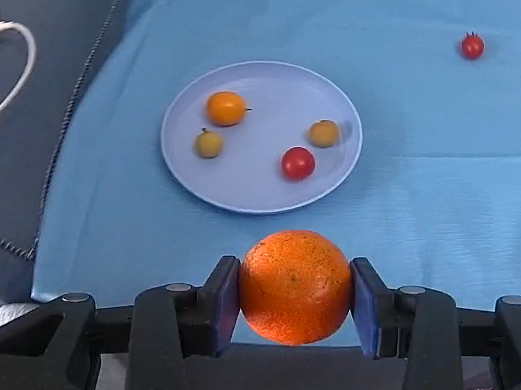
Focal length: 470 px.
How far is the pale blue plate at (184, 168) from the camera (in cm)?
44.2
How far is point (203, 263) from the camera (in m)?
0.372
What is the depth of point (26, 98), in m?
0.350
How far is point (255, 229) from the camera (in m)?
0.395
